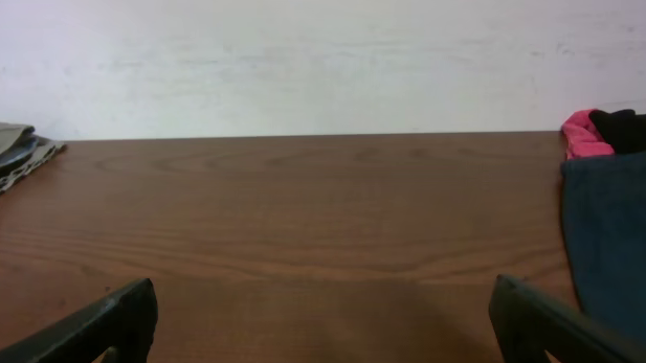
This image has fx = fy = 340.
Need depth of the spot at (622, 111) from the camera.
Approximately 50.3 cm.
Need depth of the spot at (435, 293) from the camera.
Approximately 30.3 cm.
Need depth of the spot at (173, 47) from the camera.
Approximately 55.0 cm.
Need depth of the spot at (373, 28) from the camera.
Approximately 50.8 cm.
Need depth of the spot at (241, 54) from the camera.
Approximately 54.7 cm.
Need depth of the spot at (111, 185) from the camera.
Approximately 50.9 cm.
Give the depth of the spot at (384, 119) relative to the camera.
Approximately 58.0 cm.
